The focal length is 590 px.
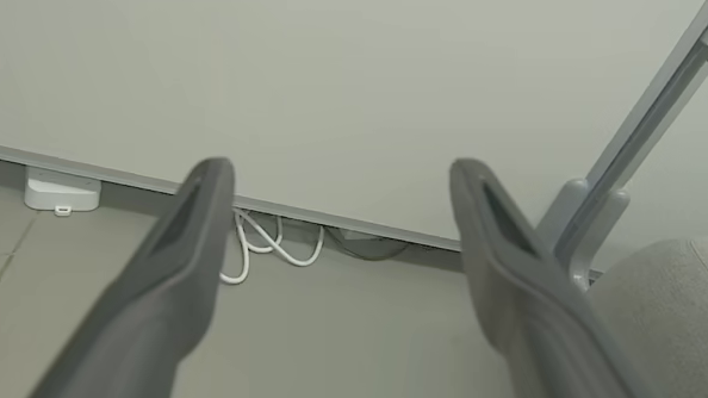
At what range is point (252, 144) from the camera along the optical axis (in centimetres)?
78.0

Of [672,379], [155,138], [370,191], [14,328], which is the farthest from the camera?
[370,191]

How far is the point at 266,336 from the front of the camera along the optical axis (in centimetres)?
76.5

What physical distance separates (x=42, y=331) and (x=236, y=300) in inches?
9.07

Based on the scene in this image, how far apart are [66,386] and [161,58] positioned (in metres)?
0.684

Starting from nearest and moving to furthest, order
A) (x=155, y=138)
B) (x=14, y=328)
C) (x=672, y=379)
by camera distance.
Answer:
1. (x=672, y=379)
2. (x=14, y=328)
3. (x=155, y=138)

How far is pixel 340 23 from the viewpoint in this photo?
686 mm

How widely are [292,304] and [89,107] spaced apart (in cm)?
37.1

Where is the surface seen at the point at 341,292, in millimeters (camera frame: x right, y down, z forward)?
(-18, 136, 875)

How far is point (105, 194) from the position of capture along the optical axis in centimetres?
86.1

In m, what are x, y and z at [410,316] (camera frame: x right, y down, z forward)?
(0.085, 0.173, 0.886)

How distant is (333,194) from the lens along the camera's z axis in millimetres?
852

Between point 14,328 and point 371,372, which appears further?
point 371,372

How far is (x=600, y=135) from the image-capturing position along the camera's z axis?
83.9 cm

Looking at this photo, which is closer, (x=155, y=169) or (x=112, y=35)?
(x=112, y=35)

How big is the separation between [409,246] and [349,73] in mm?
391

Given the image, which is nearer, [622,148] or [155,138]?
[155,138]

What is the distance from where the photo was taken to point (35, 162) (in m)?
0.760

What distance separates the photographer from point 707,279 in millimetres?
578

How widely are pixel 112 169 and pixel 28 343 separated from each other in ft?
0.792

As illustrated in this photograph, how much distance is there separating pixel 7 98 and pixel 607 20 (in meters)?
0.759

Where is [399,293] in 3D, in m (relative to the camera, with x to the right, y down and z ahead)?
(0.072, 0.144, 0.917)

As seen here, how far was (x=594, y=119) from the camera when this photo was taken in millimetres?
818
